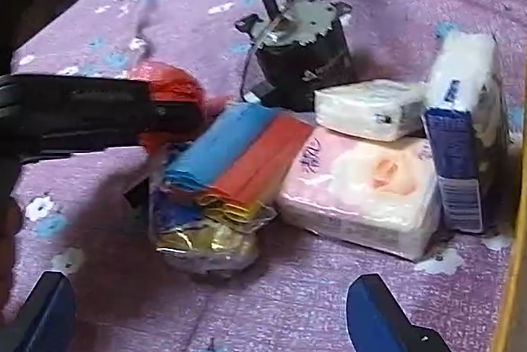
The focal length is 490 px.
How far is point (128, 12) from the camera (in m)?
0.576
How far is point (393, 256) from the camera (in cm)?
20.6
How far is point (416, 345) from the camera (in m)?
0.087
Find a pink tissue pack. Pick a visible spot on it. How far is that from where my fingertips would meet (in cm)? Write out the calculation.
Where the fingertips would meet: at (211, 285), depth ≈ 12.9 cm
Pink tissue pack: at (358, 191), depth ≈ 21.2 cm
Ahead = object depth - fingertip depth = 21.2 - 12.9 = 8.3 cm
Right of the fingertips ≈ 6.7 cm
Down from the fingertips ≈ -1.8 cm
Total distance = sqrt(ahead^2 + right^2 + down^2) = sqrt(8.3^2 + 6.7^2 + (-1.8)^2) = 10.8 cm
